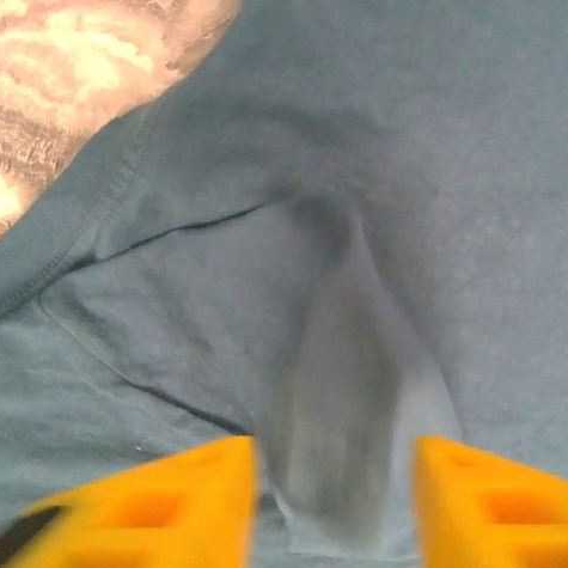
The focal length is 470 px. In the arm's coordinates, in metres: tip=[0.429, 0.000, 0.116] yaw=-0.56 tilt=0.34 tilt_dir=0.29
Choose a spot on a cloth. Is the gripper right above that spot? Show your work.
Cloth: at (513, 142)
Spot straight below the gripper: (277, 331)
Error right in the image ≈ 0.096 m
Error up in the image ≈ 0.073 m
Image right, in the arm's axes = (cos(yaw), sin(yaw)) = (cos(-0.56), sin(-0.56)) = (0.847, -0.531)
Image up, in the arm's axes = (-sin(yaw), cos(yaw)) = (0.531, 0.847)
Move = error right × image right + error up × image up = 0.096 × (0.847, -0.531) + 0.073 × (0.531, 0.847) = (0.120, 0.011) m
Goal = tip + move = (0.429, 0.000) + (0.120, 0.011) = (0.549, 0.011) m
Distance to move = √(0.120² + 0.011²) = 0.121 m
Lined up (within 0.02 m)? 0.121 ≥ 0.02, so no
